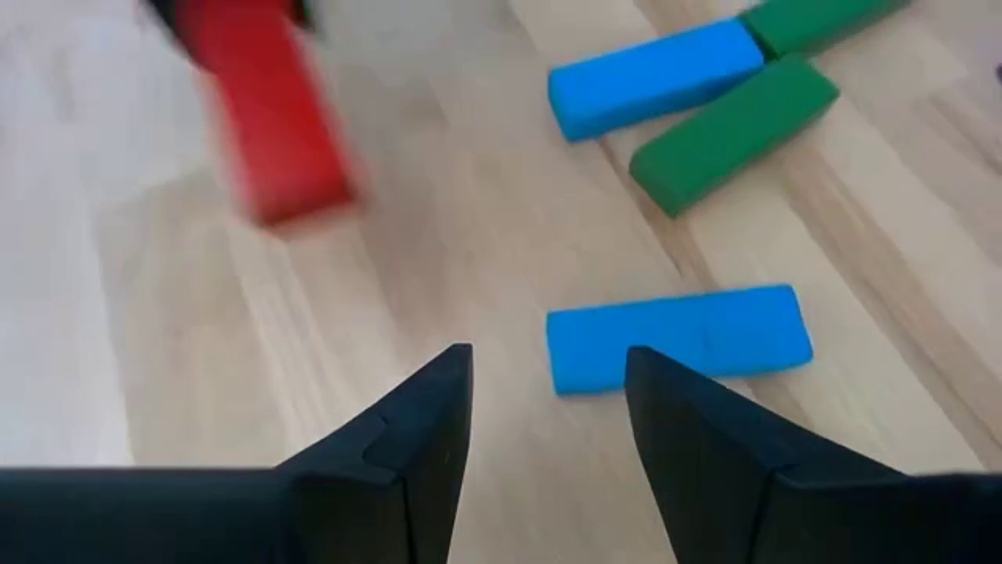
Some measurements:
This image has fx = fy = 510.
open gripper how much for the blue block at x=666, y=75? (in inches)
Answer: 1
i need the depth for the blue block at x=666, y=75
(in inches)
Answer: 7
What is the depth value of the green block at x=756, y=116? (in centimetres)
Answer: 17
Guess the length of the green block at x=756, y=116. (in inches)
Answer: 3
